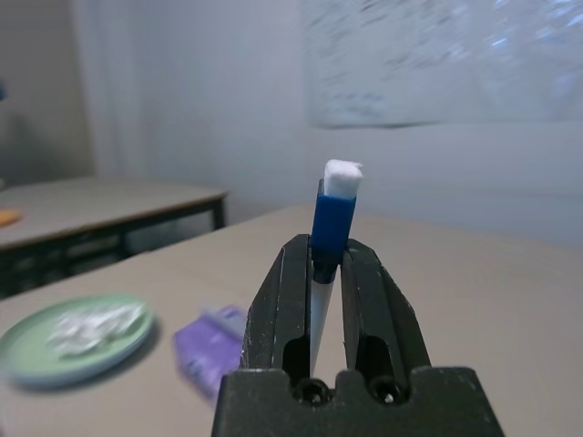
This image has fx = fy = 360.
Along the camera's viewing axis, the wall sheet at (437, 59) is 49.9 inches out.
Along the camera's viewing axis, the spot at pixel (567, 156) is 44.0 inches out.
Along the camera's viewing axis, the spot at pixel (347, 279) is 4.4 inches out.
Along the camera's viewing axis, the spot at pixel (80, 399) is 16.1 inches out.
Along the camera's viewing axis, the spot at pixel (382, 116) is 57.2 inches out.
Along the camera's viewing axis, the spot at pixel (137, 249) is 92.3 inches out.
